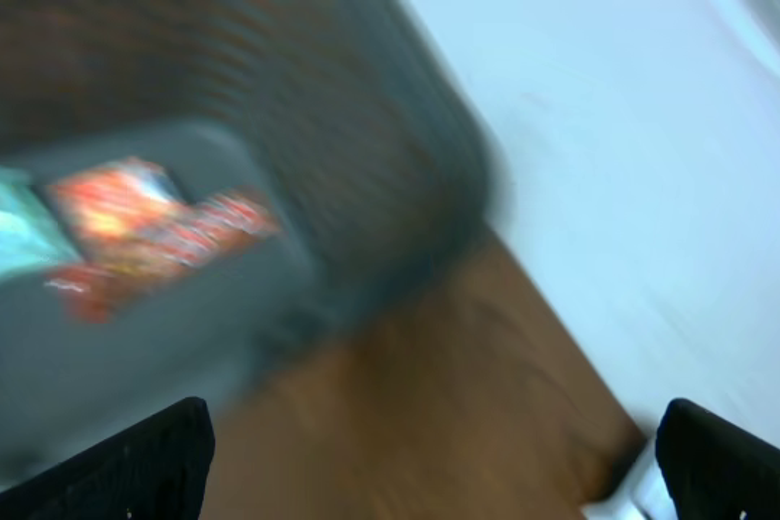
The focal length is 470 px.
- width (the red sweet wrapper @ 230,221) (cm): 4.9
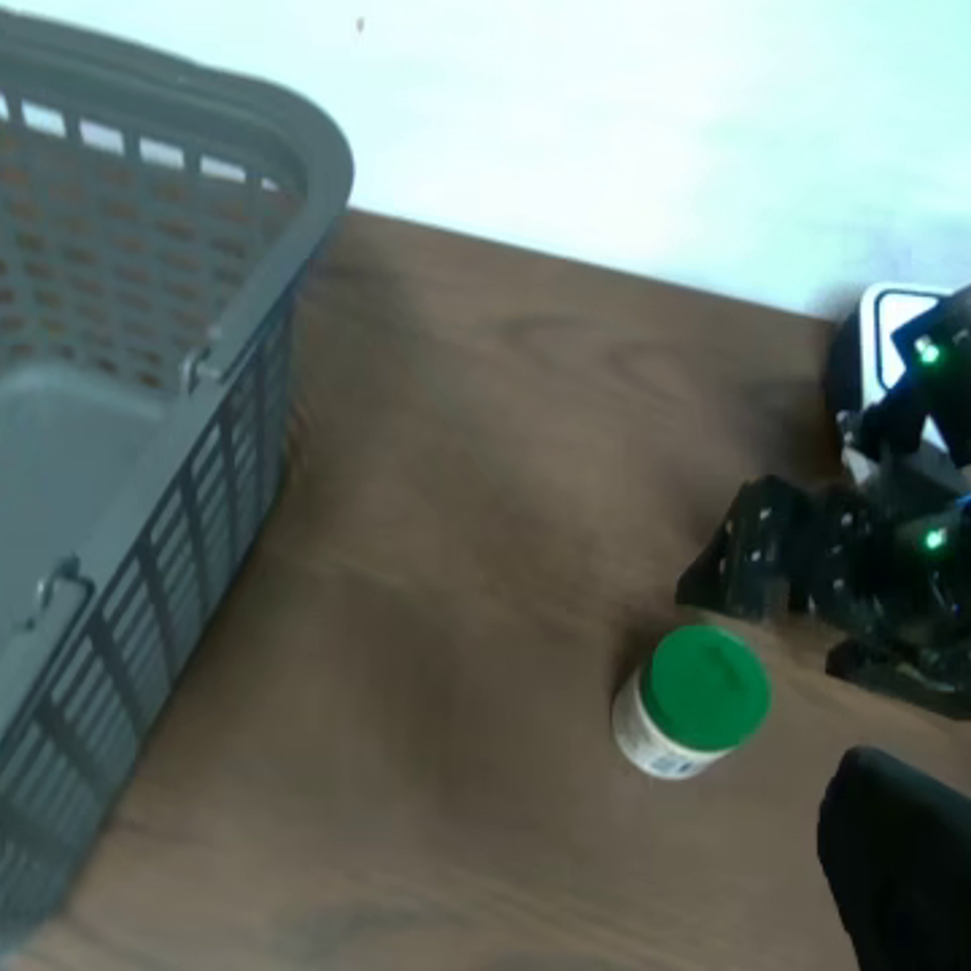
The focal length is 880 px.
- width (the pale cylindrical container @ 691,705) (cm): 6.1
